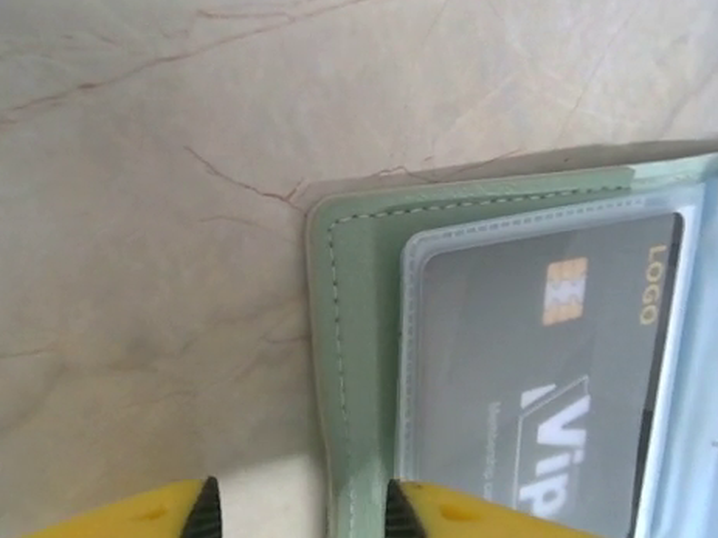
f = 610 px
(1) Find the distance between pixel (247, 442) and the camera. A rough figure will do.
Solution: roughly 10 cm
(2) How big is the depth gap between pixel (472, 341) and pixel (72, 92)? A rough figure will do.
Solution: roughly 4 cm
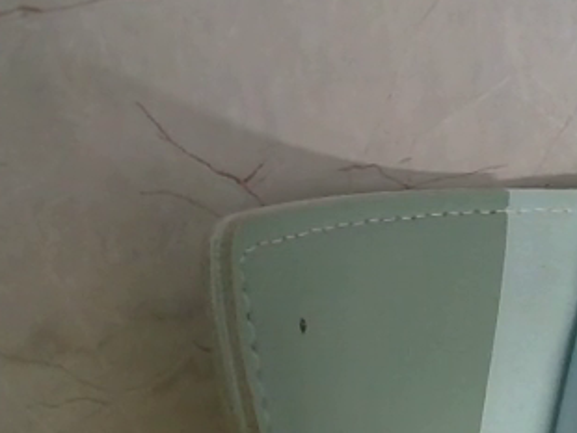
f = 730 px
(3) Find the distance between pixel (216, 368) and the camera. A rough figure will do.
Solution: roughly 10 cm
